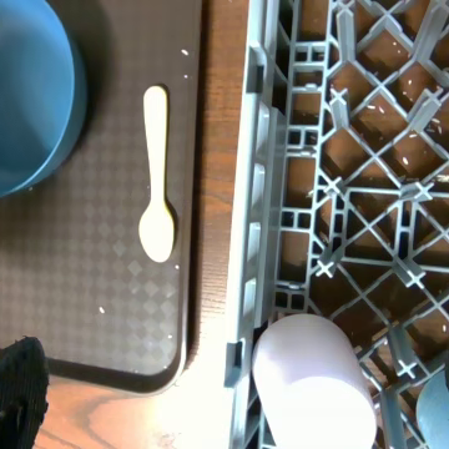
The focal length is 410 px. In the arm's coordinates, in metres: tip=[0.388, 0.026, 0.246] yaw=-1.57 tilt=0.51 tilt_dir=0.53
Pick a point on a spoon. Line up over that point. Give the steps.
Spoon: pixel (157, 226)
Where the gripper would land: (320, 268)
Error right in the picture ≈ -0.148 m
Error up in the picture ≈ 0.033 m
Picture right, in the arm's axes = (cos(yaw), sin(yaw)) = (cos(-1.57), sin(-1.57)) = (0.001, -1.000)
Picture up, in the arm's axes = (-sin(yaw), cos(yaw)) = (1.000, 0.001)
Move = error right × picture right + error up × picture up = -0.148 × (0.001, -1.000) + 0.033 × (1.000, 0.001) = (0.033, 0.148) m
Goal = tip + move = (0.388, 0.026) + (0.033, 0.148) = (0.421, 0.174) m
Length of the move = √(0.033² + 0.148²) = 0.152 m
Already lined up (within 0.02 m)? 0.152 ≥ 0.02, so no
